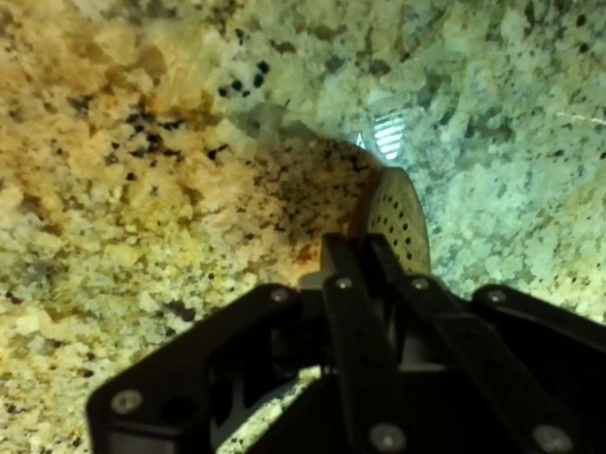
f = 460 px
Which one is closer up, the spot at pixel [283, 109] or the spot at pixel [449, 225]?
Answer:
the spot at pixel [283, 109]
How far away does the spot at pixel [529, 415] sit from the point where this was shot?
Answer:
approximately 3.0 inches
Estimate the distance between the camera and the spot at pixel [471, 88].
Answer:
approximately 8.5 inches
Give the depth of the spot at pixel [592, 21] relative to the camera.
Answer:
approximately 8.9 inches
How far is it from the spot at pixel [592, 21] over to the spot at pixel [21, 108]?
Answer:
approximately 9.8 inches
